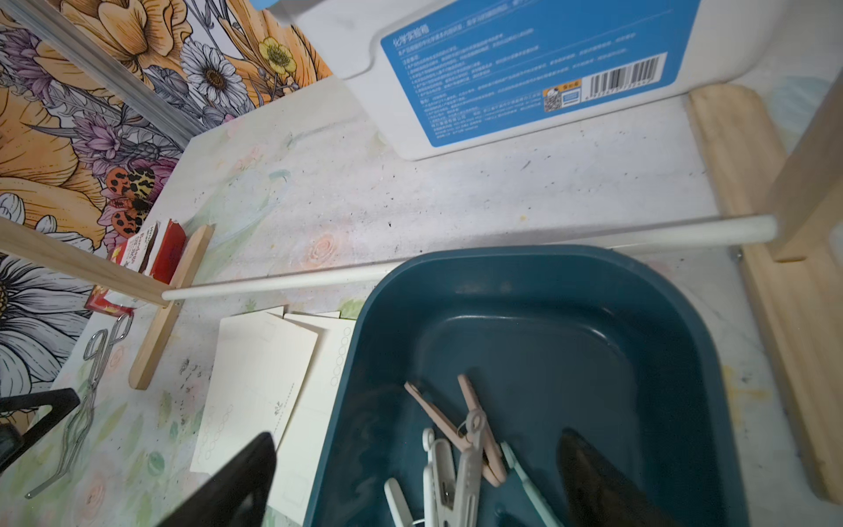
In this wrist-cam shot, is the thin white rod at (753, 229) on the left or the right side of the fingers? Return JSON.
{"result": "right"}
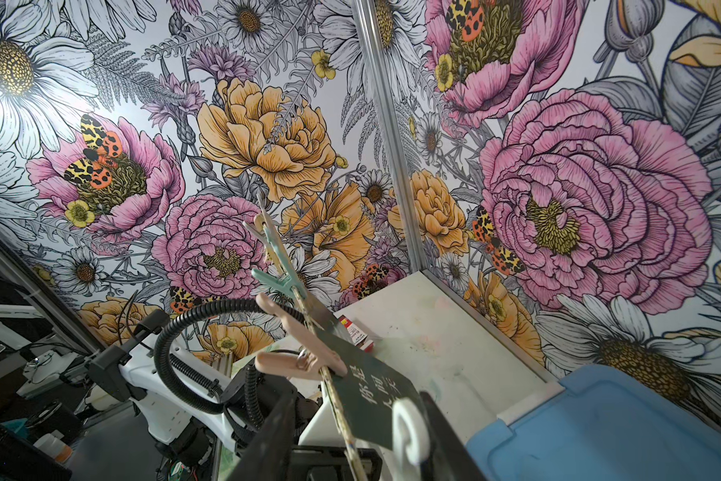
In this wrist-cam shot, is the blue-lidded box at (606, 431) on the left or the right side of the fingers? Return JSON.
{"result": "right"}
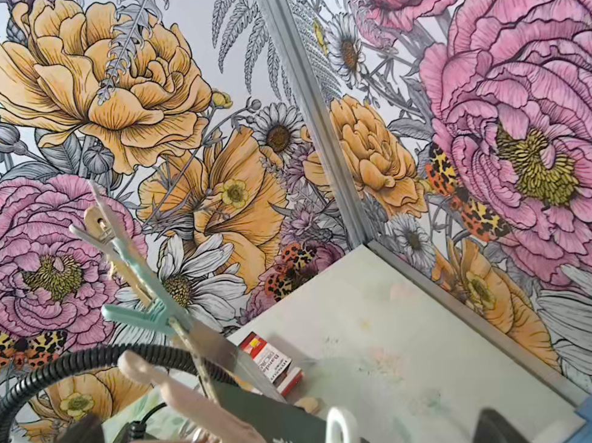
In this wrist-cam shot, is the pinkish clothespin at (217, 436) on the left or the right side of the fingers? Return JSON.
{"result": "left"}
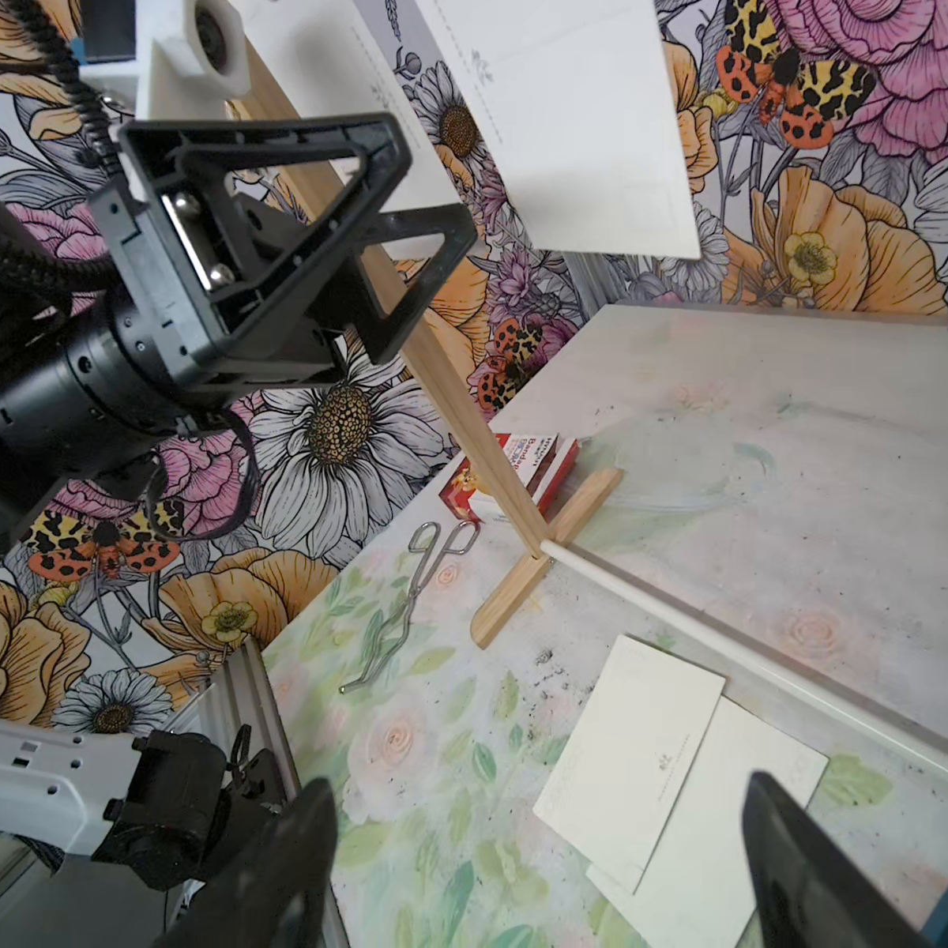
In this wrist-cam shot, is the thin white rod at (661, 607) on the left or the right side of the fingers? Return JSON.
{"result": "right"}
